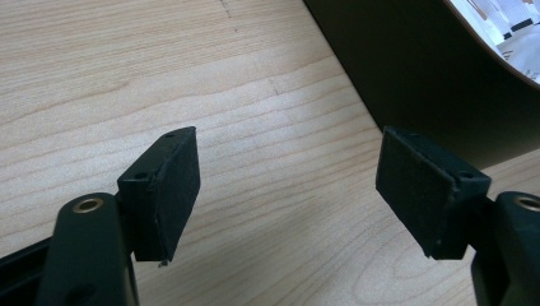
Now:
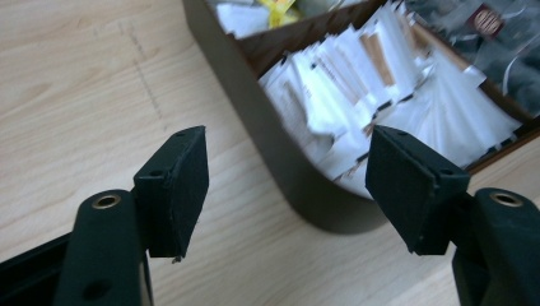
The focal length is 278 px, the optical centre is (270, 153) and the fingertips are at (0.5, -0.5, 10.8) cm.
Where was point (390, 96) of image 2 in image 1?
[528, 15]
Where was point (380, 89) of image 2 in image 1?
[515, 8]
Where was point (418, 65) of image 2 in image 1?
out of view
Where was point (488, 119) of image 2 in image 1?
out of view
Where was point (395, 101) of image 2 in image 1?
[534, 21]
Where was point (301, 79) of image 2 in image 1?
out of view
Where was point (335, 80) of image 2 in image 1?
out of view
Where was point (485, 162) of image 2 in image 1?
out of view
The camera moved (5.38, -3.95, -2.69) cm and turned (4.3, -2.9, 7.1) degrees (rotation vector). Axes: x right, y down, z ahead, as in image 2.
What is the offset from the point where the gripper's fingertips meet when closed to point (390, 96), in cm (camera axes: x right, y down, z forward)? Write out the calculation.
Match in image 1: (528, 15)
Lens distortion: small
Without the rotation = (528, 15) rotated by (-4.3, 2.9, -7.1) degrees = (526, 3)
Shift in x = 526 - 390 = 136 px
Pixels from centre = 526 - 270 = 256 px
Depth = (focal length × move right - pixels from centre × move ahead) / shift = (278 × 5.38 - 256 × (-2.69)) / 136 = (1495.64 - (-688.64)) / 136 = 2184.28 / 136 = 16.1 cm
Right of the camera = (x - centre x) × depth / focal length = (390 - 270) × 16.1 / 278 = 6.9 cm
Down from the camera = (y - centre y) × depth / focal length = (96 - 153) × 16.1 / 278 = -3.3 cm
From the fingertips = (right, down, depth) - fingertips = (6.9, -3.3, 16.1) - (0.5, -0.5, 10.8) = (6.4, -2.8, 5.3) cm
Is that point where the fingertips would close? no
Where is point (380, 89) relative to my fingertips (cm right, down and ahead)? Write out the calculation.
Match in image 1: (515, 8)
Lens distortion: small
Without the rotation = (515, 8) rotated by (-4.3, 2.9, -7.1) degrees = (511, -2)
Shift in x = 511 - 380 = 131 px
Pixels from centre = 511 - 270 = 241 px
Depth = (focal length × move right - pixels from centre × move ahead) / shift = (278 × 5.38 - 241 × (-2.69)) / 131 = (1495.64 - (-648.29)) / 131 = 2143.93 / 131 = 16.4 cm
Right of the camera = (x - centre x) × depth / focal length = (380 - 270) × 16.4 / 278 = 6.5 cm
Down from the camera = (y - centre y) × depth / focal length = (89 - 153) × 16.4 / 278 = -3.8 cm
From the fingertips = (right, down, depth) - fingertips = (6.5, -3.8, 16.4) - (0.5, -0.5, 10.8) = (6.0, -3.3, 5.6) cm
Is that point where the fingertips would close? no
